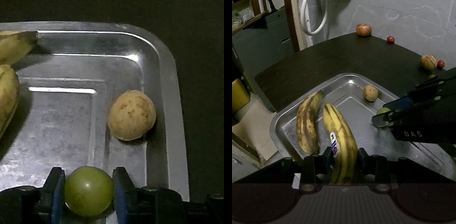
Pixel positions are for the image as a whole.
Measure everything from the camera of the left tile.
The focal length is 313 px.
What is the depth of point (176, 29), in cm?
24.8
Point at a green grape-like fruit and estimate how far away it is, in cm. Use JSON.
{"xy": [88, 191], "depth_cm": 13.8}
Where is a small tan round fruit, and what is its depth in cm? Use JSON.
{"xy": [132, 114], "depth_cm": 17.1}
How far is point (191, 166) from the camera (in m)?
0.18
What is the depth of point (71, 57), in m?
0.23
